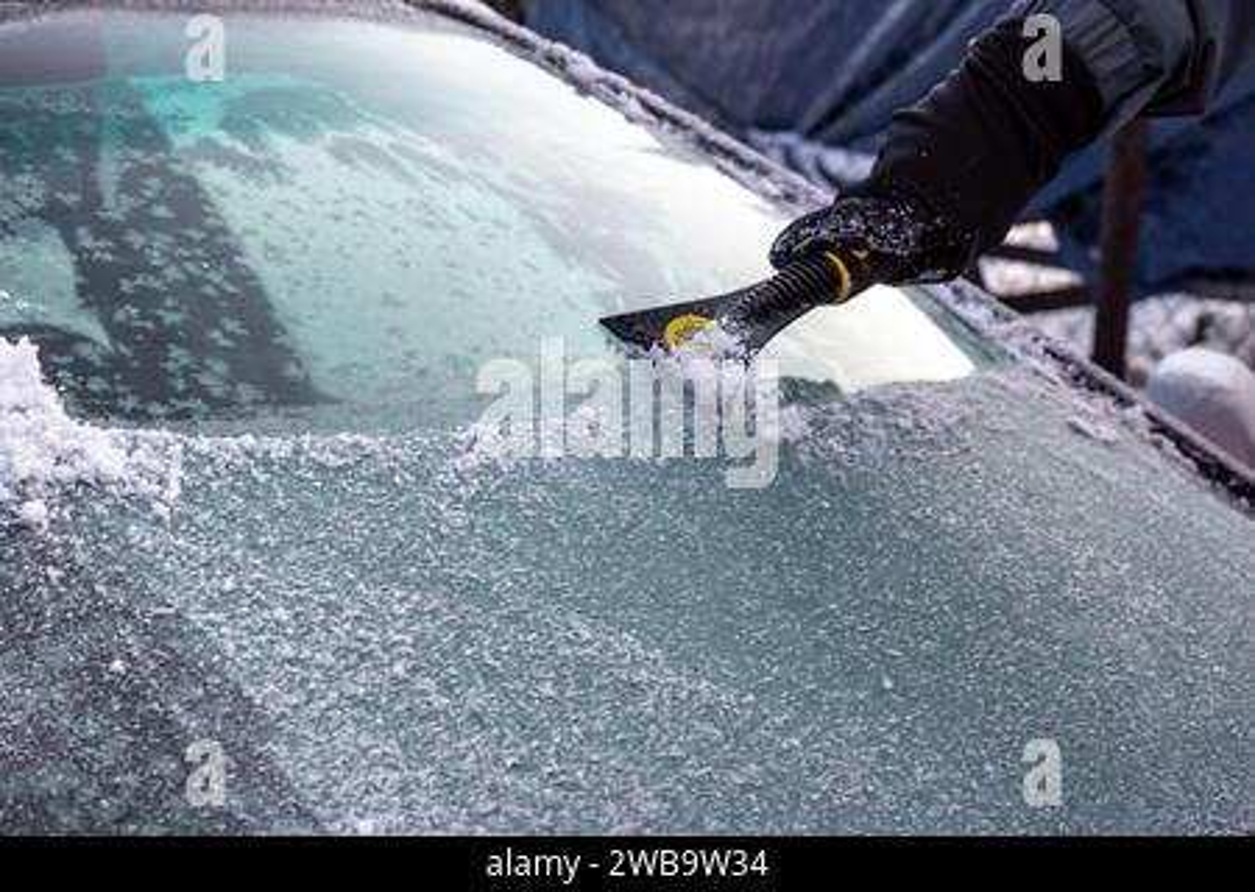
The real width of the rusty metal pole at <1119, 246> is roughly five centimetres.
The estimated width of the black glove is nine centimetres.
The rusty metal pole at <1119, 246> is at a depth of two hundred eighty-one centimetres.
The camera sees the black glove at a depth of one hundred twenty-five centimetres.
